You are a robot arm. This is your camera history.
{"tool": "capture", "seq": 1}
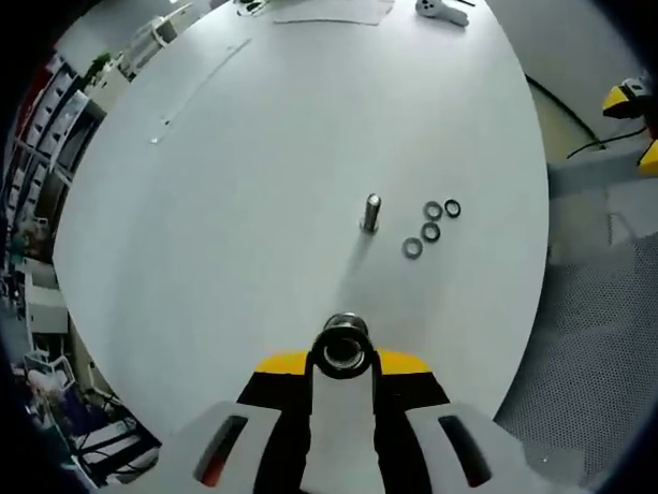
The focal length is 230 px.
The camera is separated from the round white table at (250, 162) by 9.4 inches.
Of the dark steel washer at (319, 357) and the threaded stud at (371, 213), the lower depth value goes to the dark steel washer.
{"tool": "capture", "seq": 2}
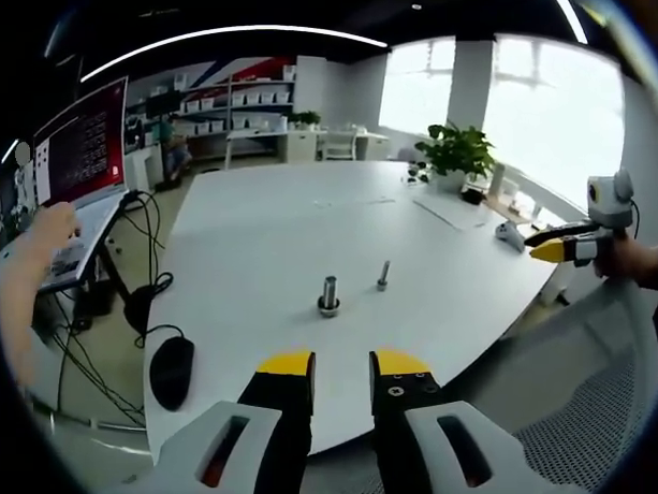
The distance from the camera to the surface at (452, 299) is 15.4 inches.
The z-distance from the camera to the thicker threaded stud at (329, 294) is 13.2 inches.
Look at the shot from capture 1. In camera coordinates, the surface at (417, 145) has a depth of 8.6 inches.
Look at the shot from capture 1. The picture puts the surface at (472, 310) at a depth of 7.1 inches.
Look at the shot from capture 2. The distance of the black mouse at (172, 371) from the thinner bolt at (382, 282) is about 15.0 inches.
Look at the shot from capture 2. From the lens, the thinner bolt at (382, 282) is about 16.2 inches away.
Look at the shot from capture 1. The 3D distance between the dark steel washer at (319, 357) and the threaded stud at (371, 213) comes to 4.4 inches.
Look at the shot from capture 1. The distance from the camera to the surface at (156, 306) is 8.7 inches.
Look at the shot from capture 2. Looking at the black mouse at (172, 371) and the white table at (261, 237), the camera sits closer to the black mouse.
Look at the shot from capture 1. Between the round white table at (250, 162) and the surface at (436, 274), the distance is 9.1 inches.
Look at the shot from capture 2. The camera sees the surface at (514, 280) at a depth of 17.6 inches.
